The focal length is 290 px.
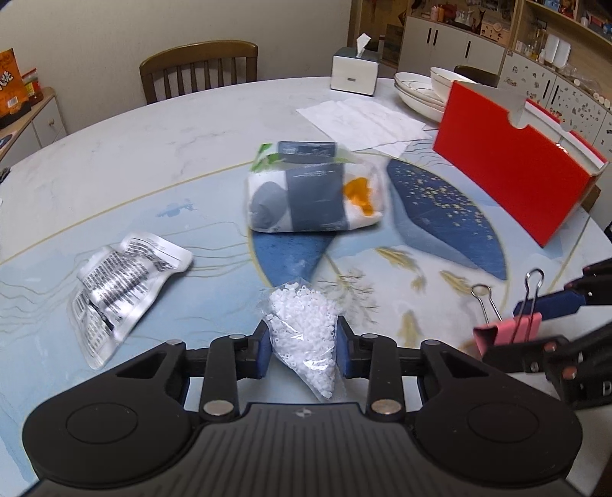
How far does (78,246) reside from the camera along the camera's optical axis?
0.213 m

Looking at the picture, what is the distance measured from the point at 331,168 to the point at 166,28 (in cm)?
105.7

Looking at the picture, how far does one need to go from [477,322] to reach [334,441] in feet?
0.625

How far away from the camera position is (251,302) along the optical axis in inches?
7.55

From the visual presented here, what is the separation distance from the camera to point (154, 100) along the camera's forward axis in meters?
0.884

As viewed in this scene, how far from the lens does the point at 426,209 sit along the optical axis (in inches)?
10.57

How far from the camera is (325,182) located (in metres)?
0.209

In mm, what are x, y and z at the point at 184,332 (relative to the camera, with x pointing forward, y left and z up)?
(173, 78, -51)

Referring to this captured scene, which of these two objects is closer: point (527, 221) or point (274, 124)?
point (527, 221)

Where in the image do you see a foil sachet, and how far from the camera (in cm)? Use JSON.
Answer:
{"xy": [118, 283], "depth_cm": 17.1}

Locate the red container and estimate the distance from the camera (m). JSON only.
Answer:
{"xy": [508, 176], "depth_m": 0.265}

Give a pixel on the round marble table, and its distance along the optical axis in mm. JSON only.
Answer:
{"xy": [114, 152], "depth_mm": 319}

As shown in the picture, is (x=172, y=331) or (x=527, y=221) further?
(x=527, y=221)

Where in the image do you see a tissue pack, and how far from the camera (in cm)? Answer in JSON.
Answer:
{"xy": [314, 197], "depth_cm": 21.1}

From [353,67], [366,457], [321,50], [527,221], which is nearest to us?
[366,457]

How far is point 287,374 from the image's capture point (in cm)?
16.0

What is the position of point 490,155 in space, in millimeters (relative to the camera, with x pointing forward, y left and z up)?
(278, -226, 120)

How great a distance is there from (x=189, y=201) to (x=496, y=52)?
7.360 feet

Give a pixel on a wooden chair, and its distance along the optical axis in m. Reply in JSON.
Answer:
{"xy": [199, 53], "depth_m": 0.830}

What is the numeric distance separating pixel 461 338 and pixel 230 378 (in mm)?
173

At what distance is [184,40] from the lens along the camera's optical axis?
786mm

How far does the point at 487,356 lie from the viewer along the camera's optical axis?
0.441ft
